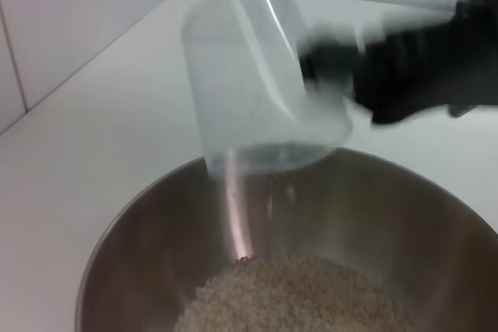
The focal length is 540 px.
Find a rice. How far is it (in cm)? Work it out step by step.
Position in the image: (282, 294)
Edges: (196, 294), (386, 294)
Apparent size = 386 - 196 = 190 px
Real size ~ 12.5 cm
Distance = focal length * real size / apparent size = 540 * 12.5 / 190 = 35.5 cm
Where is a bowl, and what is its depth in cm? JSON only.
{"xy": [351, 209], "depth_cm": 37.7}
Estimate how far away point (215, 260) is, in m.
0.37
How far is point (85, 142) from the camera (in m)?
0.50
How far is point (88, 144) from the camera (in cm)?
49.8
